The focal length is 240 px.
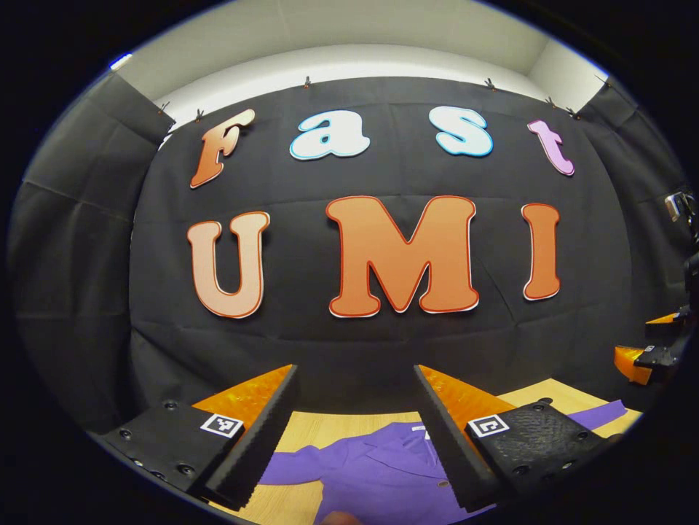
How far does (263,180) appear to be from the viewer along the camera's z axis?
60.1cm

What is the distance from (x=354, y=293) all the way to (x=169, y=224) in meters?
0.694

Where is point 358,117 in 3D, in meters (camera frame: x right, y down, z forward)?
(0.026, -0.508, 0.590)

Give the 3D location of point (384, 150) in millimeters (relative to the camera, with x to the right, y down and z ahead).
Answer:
(97, -354, 574)

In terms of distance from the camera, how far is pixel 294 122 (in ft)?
1.997

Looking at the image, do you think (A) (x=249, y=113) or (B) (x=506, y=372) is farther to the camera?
(A) (x=249, y=113)

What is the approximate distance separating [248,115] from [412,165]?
0.625 metres

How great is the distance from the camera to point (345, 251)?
1.837 ft

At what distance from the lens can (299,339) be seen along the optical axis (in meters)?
0.582

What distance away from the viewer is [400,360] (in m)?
0.564

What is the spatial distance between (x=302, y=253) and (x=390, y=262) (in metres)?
0.220

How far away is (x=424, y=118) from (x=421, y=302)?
0.623 meters

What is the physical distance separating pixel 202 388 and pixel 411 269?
34.11 inches

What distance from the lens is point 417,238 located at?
21.09 inches

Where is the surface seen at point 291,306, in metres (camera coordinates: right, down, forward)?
(-0.151, 0.129, 0.581)

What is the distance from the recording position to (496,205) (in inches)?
20.39

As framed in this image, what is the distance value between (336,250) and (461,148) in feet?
1.614

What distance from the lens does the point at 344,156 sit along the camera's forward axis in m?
0.585

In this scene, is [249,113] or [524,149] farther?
[249,113]

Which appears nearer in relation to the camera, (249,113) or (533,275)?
(533,275)

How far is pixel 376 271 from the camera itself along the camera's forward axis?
549 mm
